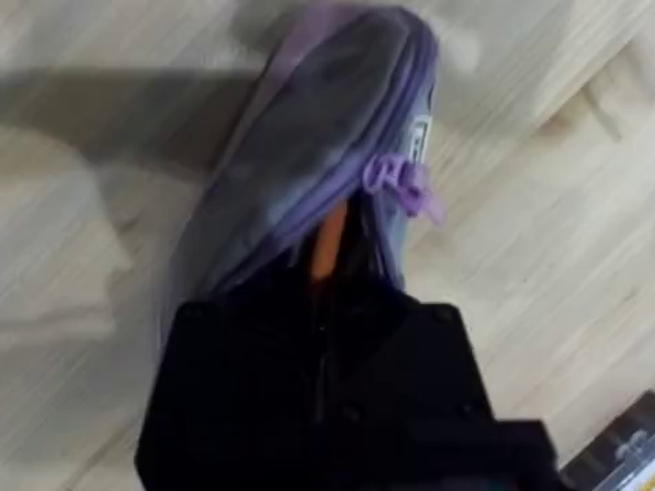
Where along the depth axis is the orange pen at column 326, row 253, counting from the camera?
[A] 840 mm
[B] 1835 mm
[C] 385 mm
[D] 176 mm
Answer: [D] 176 mm
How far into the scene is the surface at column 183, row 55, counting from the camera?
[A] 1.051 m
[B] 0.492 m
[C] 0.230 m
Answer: [C] 0.230 m
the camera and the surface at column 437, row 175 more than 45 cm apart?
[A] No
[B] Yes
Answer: [A] No
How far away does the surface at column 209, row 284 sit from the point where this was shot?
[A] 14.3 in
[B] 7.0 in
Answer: [B] 7.0 in
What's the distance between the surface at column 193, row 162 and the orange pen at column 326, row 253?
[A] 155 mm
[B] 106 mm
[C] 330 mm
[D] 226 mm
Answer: [B] 106 mm
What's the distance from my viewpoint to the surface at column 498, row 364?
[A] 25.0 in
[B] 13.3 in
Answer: [B] 13.3 in
